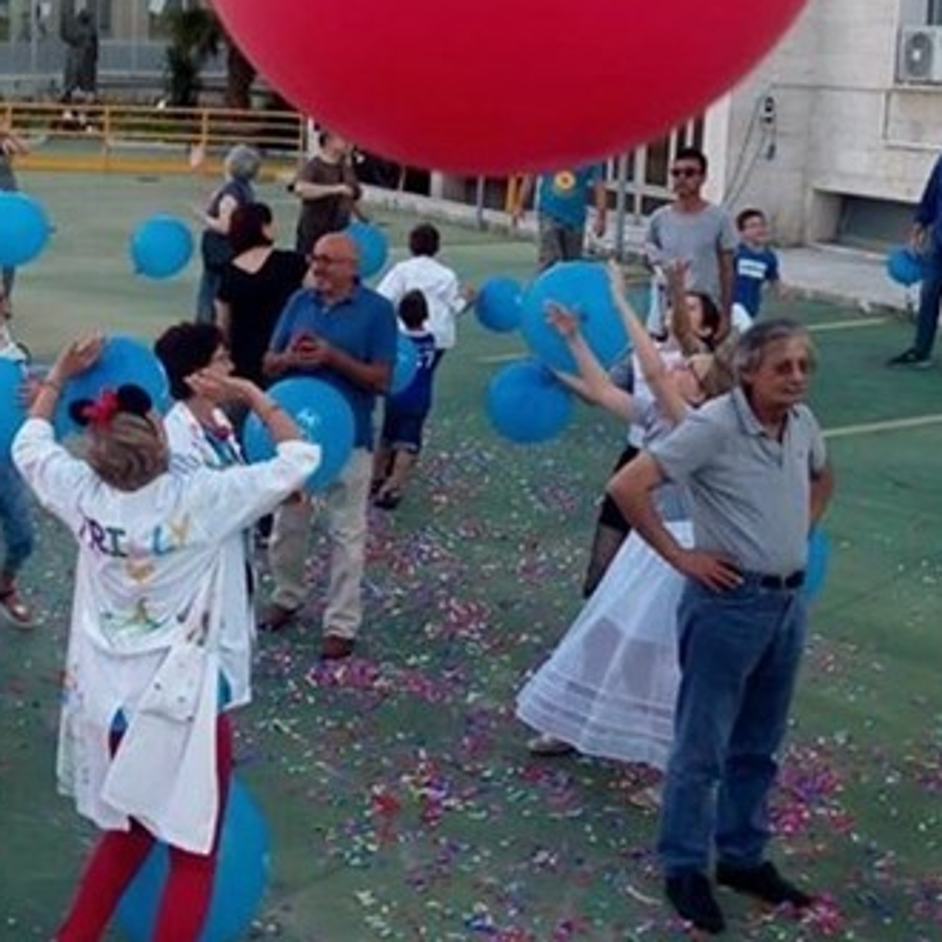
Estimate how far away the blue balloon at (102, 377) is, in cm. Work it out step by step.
Edges: (61, 395), (170, 395)
Actual span ≈ 30.2 cm
Span in the image = 170 - 61 = 109 px
Focal length ≈ 1840 px
Depth = focal length * actual span / span in the image = 1840 * 30.2 / 109 = 509.8 cm
